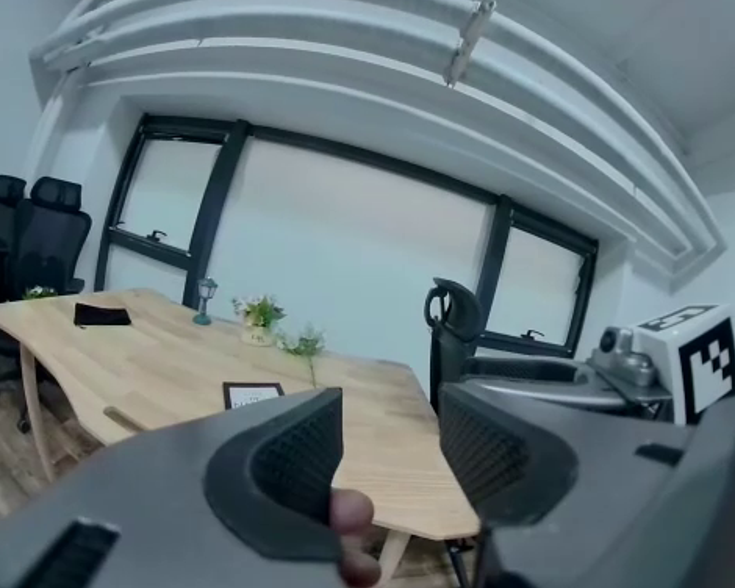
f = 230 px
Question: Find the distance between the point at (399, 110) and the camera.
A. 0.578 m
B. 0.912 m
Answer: B.

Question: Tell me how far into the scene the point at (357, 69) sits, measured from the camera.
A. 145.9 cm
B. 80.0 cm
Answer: B.

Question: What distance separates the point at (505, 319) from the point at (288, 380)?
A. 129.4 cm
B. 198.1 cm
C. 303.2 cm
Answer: A.

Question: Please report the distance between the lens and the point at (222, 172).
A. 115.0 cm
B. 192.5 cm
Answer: A.

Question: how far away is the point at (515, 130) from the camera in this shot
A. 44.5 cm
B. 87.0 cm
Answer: B.

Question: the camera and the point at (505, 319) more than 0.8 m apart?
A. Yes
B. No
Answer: A.

